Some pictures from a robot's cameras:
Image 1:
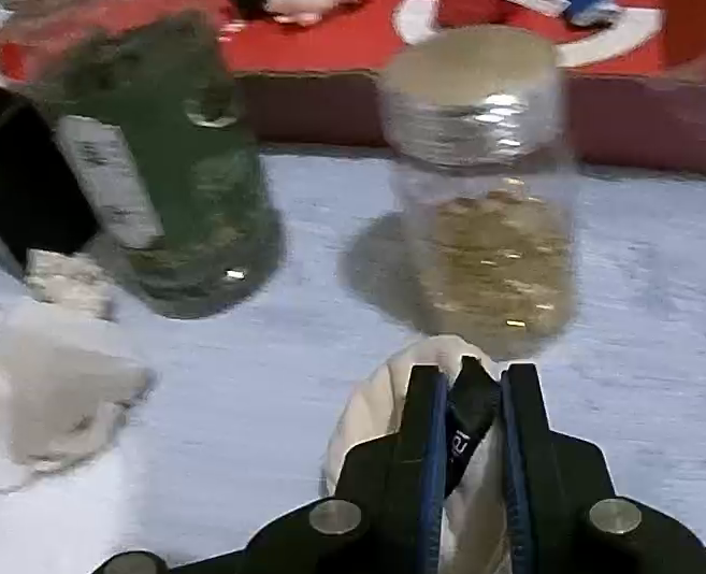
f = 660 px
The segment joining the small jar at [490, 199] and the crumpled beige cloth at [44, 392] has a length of 0.132 meters.
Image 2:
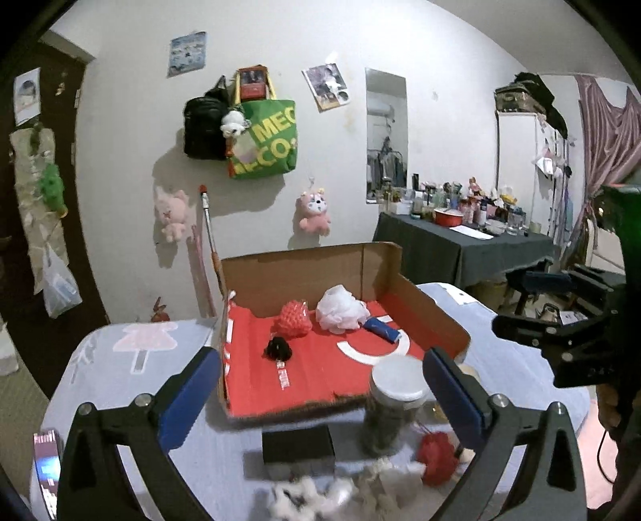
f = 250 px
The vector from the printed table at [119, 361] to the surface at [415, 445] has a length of 0.513 meters.
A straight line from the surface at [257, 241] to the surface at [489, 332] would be 1.175 meters long.
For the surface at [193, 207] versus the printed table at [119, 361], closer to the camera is the printed table at [119, 361].
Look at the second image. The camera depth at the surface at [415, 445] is 0.237 meters.
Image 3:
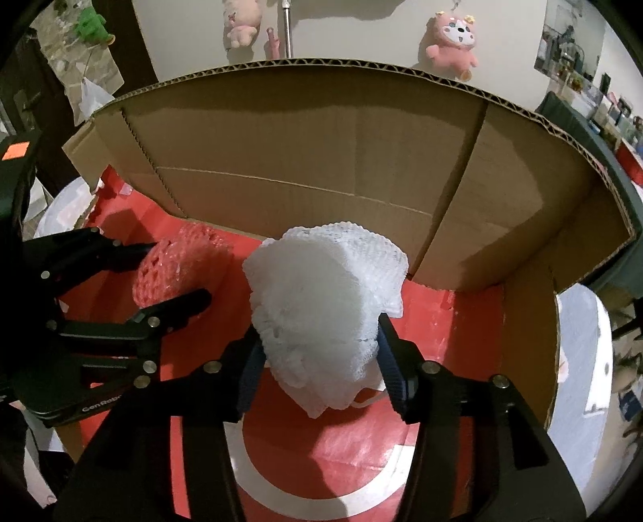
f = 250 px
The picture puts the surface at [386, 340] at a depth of 0.095 meters.
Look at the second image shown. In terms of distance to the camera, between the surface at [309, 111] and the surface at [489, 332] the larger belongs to the surface at [309, 111].
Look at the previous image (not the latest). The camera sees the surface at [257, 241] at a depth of 1.307 meters.
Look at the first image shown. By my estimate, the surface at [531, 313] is 0.165 meters from the camera.
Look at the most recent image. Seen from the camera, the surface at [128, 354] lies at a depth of 0.091 meters.
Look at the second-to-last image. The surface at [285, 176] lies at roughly 1.212 meters from the camera.
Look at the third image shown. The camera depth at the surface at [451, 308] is 0.161 meters.
